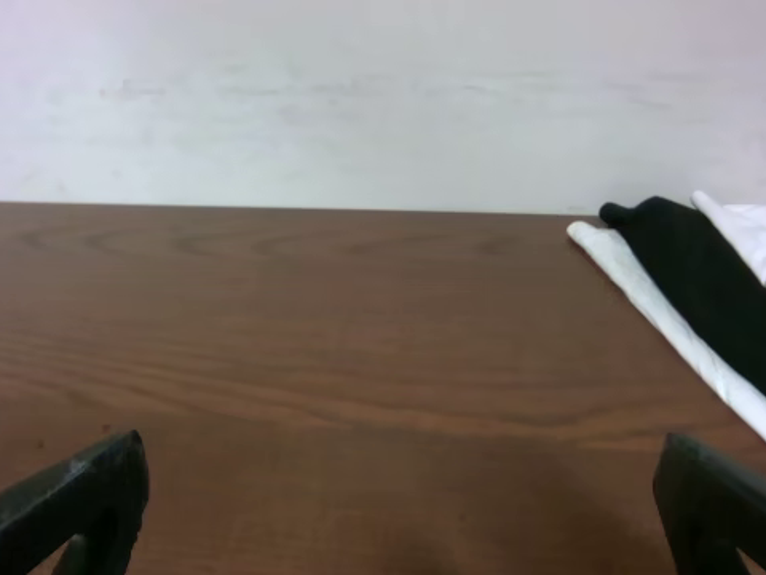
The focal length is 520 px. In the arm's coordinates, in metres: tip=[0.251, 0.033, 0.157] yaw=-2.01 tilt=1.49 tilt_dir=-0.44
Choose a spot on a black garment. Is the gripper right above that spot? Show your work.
Black garment: pixel (763, 341)
Where the gripper would land: below the image
Gap right in the image ~ 0.245 m
Gap up in the image ~ 0.230 m
Image right, in the arm's axes = (cos(yaw), sin(yaw)) = (cos(-2.01), sin(-2.01)) = (-0.425, -0.905)
Image up, in the arm's axes = (-sin(yaw), cos(yaw)) = (0.905, -0.425)
Move = gap right * image right + gap up * image up = 0.245 * (-0.425, -0.905) + 0.230 * (0.905, -0.425) = (0.104, -0.319) m
Target = tip + move = (0.251, 0.033) + (0.104, -0.319) = (0.355, -0.286) m
Distance to move = sqrt(0.104**2 + (-0.319)**2) = 0.336 m
Lined up (within 0.02 m)? 0.336 >= 0.02, so no
